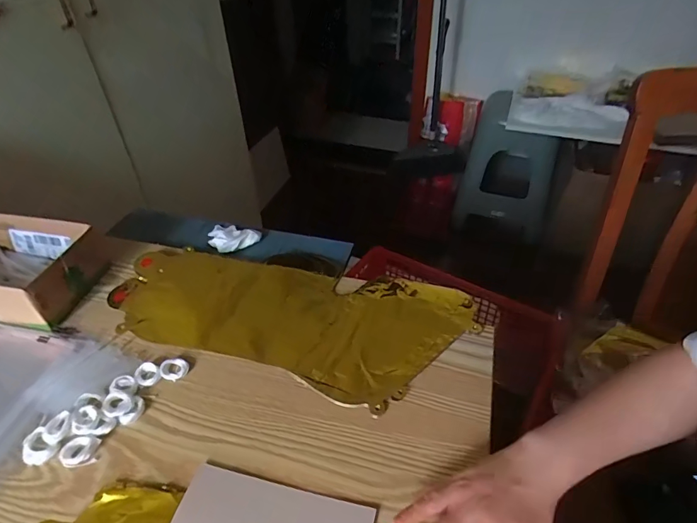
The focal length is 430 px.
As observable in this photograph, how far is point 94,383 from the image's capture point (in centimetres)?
46.2

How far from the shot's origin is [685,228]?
2.479ft

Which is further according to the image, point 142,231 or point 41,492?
point 142,231

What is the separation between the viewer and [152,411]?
44.2 cm

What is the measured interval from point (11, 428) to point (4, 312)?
0.156m

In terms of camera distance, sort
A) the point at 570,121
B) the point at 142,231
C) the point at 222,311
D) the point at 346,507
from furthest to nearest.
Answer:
the point at 570,121 > the point at 142,231 > the point at 222,311 > the point at 346,507

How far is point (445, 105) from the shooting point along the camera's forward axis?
2.130 m

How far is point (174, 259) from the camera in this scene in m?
0.605

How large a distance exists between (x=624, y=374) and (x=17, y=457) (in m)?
0.574

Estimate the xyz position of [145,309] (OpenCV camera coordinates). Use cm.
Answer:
(-26.0, 6.2, 54.7)

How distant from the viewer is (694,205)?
739 mm

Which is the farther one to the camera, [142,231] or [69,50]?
[142,231]

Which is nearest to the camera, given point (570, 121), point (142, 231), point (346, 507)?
point (346, 507)

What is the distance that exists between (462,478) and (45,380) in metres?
0.446

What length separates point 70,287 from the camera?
539mm

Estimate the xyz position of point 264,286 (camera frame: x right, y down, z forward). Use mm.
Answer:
(-109, 32, 557)

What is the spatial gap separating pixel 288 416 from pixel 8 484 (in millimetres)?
258

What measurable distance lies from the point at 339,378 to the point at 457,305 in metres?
0.178

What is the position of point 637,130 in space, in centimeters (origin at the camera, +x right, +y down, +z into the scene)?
(47.6, -21.7, 70.6)

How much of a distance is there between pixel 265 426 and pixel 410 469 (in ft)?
0.481

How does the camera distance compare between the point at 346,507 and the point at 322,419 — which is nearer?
the point at 346,507

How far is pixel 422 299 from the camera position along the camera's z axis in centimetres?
55.1

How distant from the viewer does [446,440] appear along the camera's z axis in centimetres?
41.1
